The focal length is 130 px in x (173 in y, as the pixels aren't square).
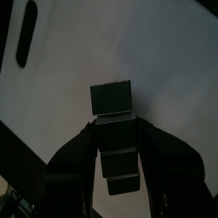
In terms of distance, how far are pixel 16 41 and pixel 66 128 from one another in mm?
133

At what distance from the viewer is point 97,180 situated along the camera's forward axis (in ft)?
0.701

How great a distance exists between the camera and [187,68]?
0.154 metres

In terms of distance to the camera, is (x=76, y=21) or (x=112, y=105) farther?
(x=76, y=21)

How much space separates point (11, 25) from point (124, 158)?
236 mm

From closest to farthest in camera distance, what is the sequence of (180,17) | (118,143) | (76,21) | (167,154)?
1. (167,154)
2. (118,143)
3. (180,17)
4. (76,21)

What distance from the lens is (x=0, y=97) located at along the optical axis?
24.3cm

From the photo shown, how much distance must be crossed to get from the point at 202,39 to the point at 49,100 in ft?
0.711

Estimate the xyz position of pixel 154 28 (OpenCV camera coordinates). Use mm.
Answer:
(53, -72, 156)

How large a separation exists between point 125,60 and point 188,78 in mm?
77

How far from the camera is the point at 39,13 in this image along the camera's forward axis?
0.195m

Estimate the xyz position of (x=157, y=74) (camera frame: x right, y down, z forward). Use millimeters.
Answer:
(58, -32, 164)

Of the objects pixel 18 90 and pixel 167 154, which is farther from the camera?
pixel 18 90

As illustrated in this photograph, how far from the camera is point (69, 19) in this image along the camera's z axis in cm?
18.4

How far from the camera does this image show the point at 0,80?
0.773 feet

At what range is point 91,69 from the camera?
0.187 meters

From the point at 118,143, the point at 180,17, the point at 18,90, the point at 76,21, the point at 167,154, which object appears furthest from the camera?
the point at 18,90

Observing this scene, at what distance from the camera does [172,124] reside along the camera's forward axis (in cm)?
16.9

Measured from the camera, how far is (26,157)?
245 mm

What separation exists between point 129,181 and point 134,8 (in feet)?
0.475

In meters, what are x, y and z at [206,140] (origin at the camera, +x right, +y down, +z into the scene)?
(0.118, 0.028, 0.161)

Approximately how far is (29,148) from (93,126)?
18.3 cm
